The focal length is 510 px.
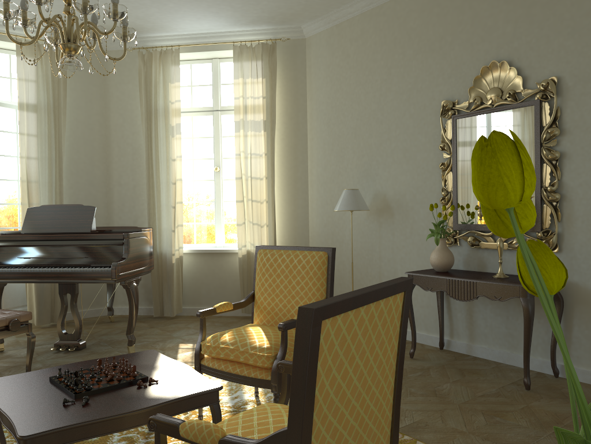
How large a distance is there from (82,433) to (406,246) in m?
3.77

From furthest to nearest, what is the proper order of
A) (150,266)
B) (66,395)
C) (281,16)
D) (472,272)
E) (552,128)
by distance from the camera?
1. (281,16)
2. (150,266)
3. (472,272)
4. (552,128)
5. (66,395)

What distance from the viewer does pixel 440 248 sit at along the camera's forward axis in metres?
4.49

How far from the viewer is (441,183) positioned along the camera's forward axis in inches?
191

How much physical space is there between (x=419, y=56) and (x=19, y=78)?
4.56 m

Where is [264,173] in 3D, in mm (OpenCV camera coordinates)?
(-391, -606, 6357)

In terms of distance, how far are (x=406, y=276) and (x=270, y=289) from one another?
6.99 ft

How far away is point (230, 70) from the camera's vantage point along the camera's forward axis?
687 cm

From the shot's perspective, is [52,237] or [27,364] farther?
[52,237]

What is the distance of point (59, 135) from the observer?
623 centimetres

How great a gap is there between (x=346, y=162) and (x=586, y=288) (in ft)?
9.34

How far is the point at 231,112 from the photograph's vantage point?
686 centimetres

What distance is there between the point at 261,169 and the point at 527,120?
10.4 ft

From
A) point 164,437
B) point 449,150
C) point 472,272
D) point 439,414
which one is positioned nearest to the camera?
point 164,437

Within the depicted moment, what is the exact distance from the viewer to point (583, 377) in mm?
3860

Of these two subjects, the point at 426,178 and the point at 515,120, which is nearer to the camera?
the point at 515,120

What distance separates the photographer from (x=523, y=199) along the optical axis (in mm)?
313

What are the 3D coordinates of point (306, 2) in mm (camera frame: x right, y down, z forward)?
(116, -2389, 5583)

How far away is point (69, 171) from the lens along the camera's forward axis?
21.4 ft

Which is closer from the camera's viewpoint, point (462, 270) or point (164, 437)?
point (164, 437)

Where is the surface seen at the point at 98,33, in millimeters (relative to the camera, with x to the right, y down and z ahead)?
(-1178, -1130, 3068)

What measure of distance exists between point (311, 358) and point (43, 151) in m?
5.90

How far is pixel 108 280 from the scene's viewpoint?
14.9 ft
